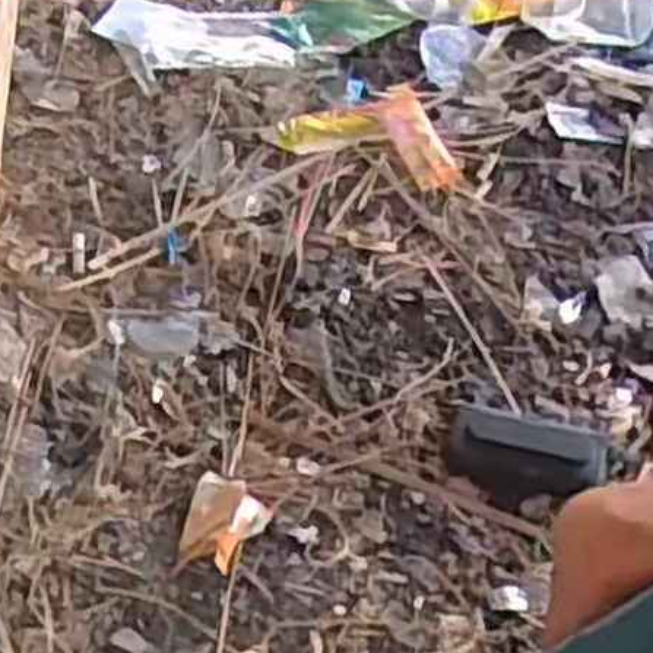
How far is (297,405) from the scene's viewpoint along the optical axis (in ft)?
2.67

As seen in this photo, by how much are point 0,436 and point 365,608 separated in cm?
26.8

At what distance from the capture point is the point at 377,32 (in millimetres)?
1040

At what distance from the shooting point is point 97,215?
894 mm

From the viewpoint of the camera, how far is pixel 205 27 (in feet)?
3.42

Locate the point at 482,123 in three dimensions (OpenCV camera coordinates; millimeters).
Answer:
(134, -175, 960)

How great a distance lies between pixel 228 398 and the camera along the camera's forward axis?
81.4 centimetres

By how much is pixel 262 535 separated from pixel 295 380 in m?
0.12

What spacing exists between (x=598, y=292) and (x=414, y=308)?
0.465ft

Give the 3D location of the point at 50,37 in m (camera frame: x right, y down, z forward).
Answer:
(-0.264, -0.277, 1.026)

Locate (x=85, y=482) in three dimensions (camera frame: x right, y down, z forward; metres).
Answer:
(-0.163, 0.105, 0.751)

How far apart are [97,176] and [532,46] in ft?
1.39

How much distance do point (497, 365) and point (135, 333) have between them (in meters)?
0.27

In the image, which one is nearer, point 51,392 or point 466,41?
point 51,392

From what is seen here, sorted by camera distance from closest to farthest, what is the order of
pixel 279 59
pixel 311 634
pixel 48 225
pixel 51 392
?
pixel 311 634 < pixel 51 392 < pixel 48 225 < pixel 279 59

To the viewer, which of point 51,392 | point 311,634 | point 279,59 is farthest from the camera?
point 279,59

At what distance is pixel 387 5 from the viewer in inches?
41.62

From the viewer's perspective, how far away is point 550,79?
3.293 ft

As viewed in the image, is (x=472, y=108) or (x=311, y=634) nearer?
(x=311, y=634)

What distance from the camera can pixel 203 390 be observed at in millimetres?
815

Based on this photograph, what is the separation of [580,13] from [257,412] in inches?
20.10

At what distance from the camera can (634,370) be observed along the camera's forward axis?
2.758 feet

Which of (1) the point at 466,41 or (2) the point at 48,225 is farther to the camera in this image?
(1) the point at 466,41
